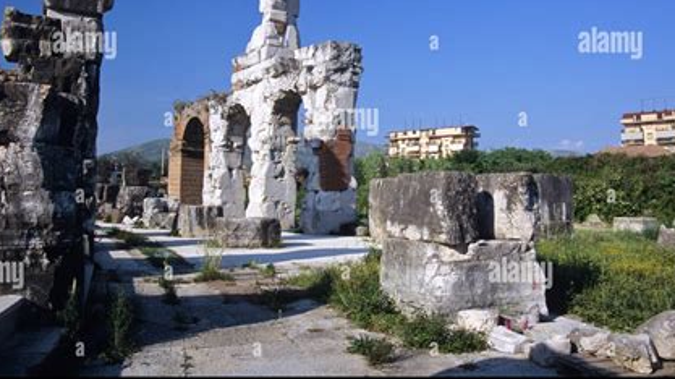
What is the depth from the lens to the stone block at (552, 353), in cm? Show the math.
Edges: (528, 358), (571, 345)
Physical span across the line of sight: about 32.1 cm
Span in the image = sqrt((571 - 528)^2 + (358 - 345)^2) = 45 px
Focal length: about 570 px
Distance from the camera = focal length * physical span / span in the image = 570 * 32.1 / 45 = 406.6 cm
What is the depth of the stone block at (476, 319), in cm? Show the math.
Edges: (454, 320), (498, 320)
Physical span across the line of sight: about 36.1 cm
Span in the image = 498 - 454 = 44 px
Distance from the camera = focal length * physical span / span in the image = 570 * 36.1 / 44 = 467.7 cm
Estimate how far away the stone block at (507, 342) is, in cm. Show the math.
Edges: (488, 333), (526, 349)
Physical span across the line of sight: about 31.7 cm
Span in the image = sqrt((526 - 488)^2 + (349 - 333)^2) = 41 px
Distance from the camera = focal length * physical span / span in the image = 570 * 31.7 / 41 = 440.7 cm
